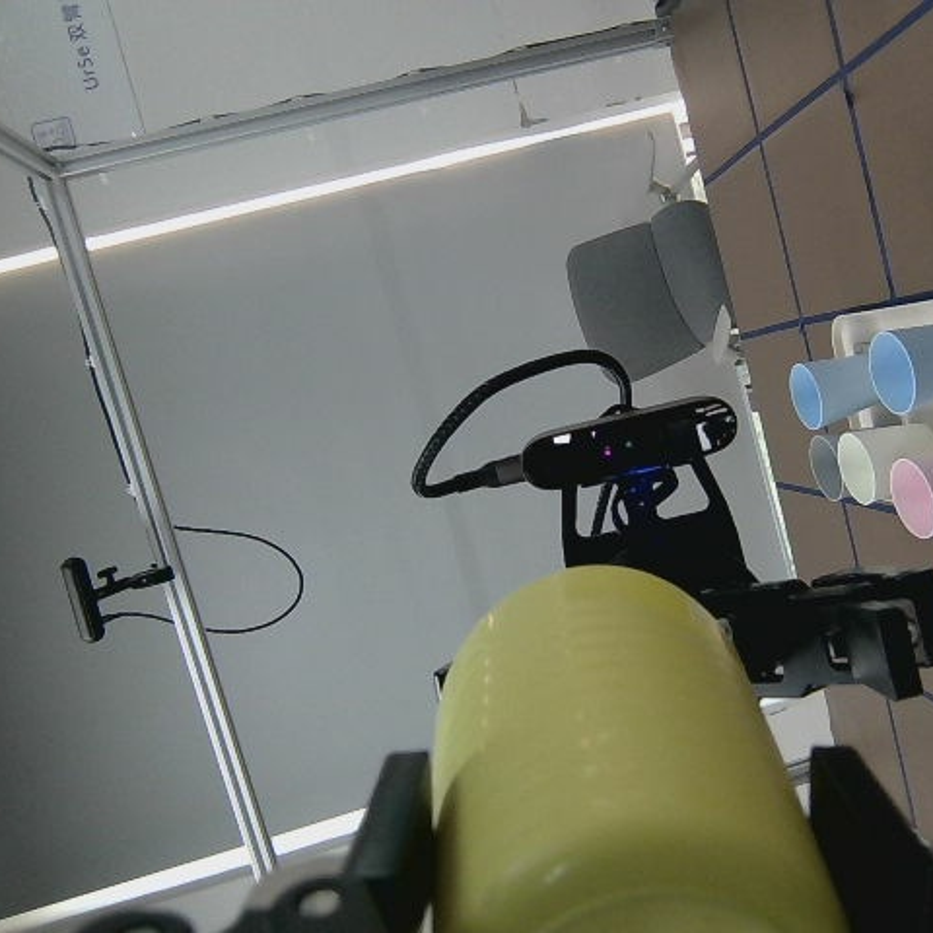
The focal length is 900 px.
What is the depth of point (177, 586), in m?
1.313
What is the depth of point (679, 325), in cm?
216.3
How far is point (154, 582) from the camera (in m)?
1.297
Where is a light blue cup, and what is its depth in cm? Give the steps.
Position in the image: (832, 389)
Endpoints: (823, 360), (840, 418)
Span in the image = sqrt((840 - 823)^2 + (418 - 360)^2) = 60 px
True span ≈ 6.6 cm
Depth = focal length * true span / span in the image = 900 * 6.6 / 60 = 99.0 cm
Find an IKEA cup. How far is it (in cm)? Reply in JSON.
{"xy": [867, 451], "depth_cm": 91.7}
